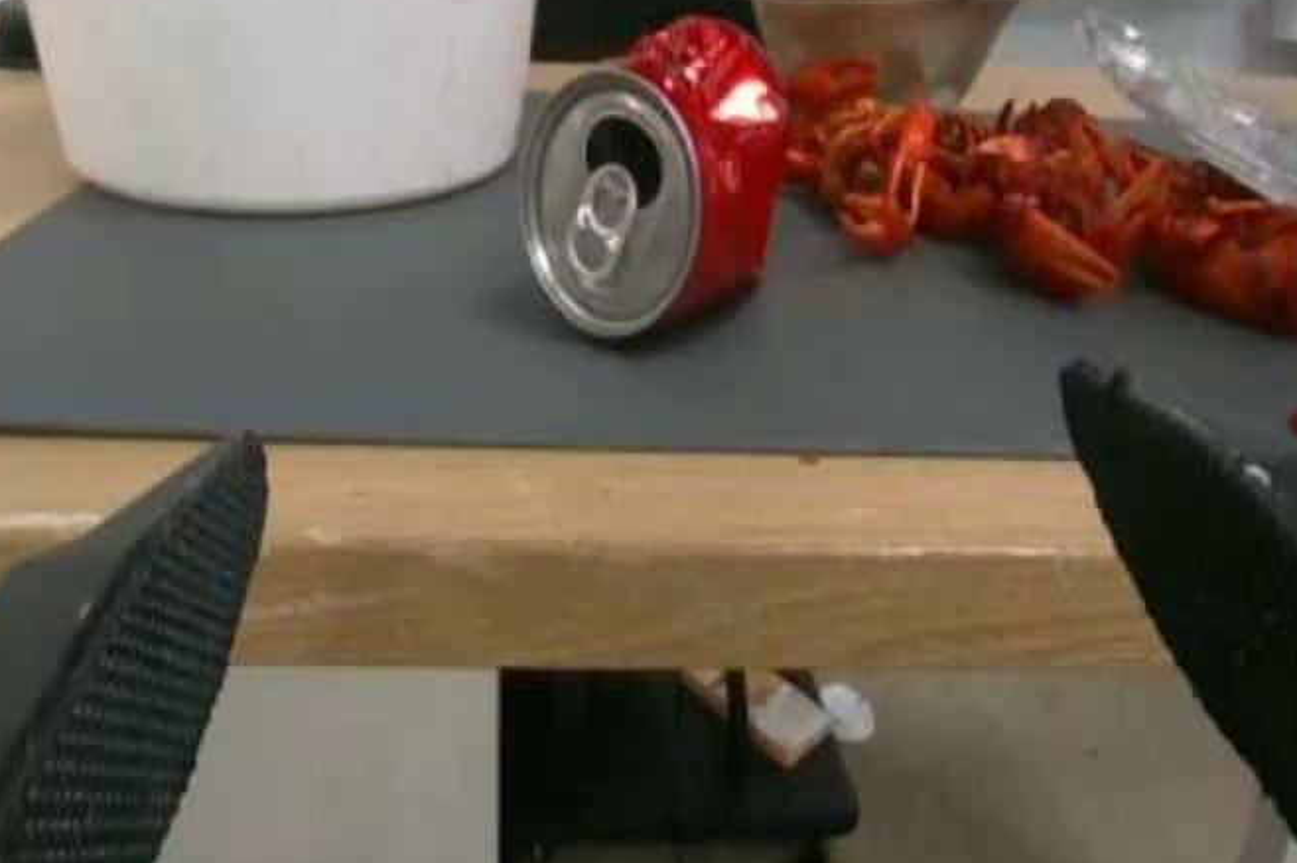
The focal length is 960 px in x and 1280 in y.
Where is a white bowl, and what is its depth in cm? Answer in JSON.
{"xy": [273, 36], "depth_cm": 31.6}
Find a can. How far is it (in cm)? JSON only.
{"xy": [653, 160], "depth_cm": 24.9}
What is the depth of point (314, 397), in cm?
22.8
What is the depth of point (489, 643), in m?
0.186
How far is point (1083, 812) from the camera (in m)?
1.283
